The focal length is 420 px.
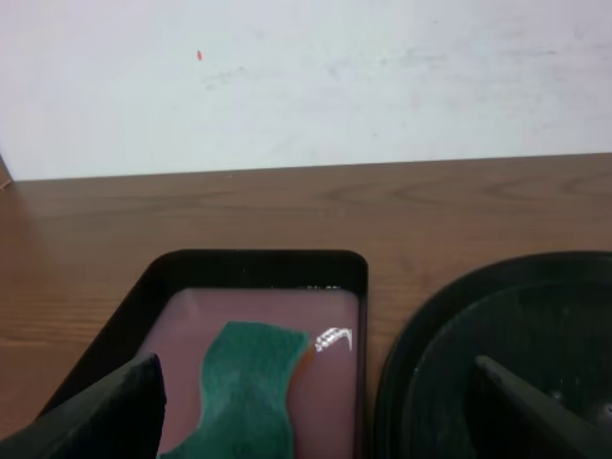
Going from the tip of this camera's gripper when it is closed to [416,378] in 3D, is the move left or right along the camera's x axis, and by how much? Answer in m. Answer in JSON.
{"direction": "right", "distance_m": 0.075}

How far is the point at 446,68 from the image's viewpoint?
20.76 inches

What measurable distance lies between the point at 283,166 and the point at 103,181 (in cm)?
27.9

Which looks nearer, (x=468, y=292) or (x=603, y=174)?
(x=468, y=292)

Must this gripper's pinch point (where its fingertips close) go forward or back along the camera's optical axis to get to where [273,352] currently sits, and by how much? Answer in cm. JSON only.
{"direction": "forward", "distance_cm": 18.4}

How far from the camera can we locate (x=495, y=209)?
1.522ft

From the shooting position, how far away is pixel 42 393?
0.998 ft

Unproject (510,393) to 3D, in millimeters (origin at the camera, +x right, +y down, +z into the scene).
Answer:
(38, 30, 75)

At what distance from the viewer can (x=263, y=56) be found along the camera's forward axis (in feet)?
1.742

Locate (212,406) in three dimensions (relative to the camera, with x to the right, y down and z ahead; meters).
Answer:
(-0.057, 0.107, 0.250)

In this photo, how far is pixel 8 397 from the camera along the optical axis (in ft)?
0.997

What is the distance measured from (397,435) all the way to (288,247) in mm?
230

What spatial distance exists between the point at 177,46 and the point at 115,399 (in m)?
0.544

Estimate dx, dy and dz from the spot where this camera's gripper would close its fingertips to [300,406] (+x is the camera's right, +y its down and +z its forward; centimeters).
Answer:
(-0.5, 8.2, 17.6)

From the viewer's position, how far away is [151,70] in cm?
55.2

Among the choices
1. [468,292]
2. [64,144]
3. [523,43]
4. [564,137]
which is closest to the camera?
[468,292]

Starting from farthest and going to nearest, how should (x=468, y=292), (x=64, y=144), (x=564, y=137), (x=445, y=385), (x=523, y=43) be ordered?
(x=64, y=144) > (x=564, y=137) > (x=523, y=43) > (x=468, y=292) > (x=445, y=385)

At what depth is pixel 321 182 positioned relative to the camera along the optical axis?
0.564 meters

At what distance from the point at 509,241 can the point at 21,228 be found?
0.581 m

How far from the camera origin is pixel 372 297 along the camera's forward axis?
35.8 centimetres

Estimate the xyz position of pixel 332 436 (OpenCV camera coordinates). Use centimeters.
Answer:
(1.6, 12.6, 25.0)

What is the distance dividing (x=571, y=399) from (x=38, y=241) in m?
0.552

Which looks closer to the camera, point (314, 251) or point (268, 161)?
point (314, 251)

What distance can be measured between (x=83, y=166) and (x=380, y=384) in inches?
22.59

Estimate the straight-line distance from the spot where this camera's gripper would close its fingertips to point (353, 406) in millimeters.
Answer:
191

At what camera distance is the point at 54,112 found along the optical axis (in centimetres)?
59.5

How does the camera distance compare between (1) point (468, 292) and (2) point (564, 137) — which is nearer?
(1) point (468, 292)
